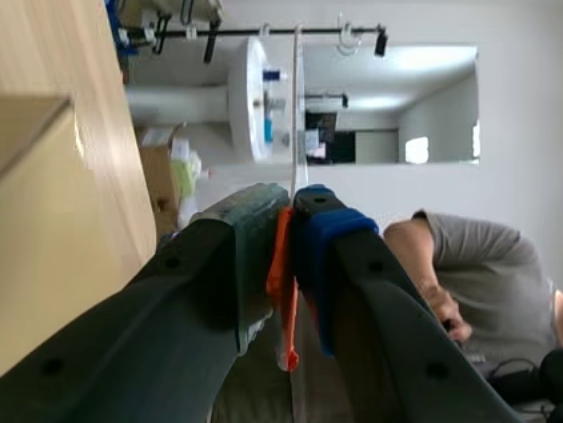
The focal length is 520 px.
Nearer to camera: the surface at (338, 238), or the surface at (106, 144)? The surface at (338, 238).
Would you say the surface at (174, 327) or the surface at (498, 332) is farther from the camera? The surface at (498, 332).
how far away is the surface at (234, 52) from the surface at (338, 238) Approx. 2.349 meters.
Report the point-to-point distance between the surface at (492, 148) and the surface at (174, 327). Approx. 2.627 meters.
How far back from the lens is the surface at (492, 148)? Approx. 2.461 meters.
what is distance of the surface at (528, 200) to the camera Approx. 2.473 meters.
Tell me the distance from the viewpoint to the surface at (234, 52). Approx. 2.319 meters.
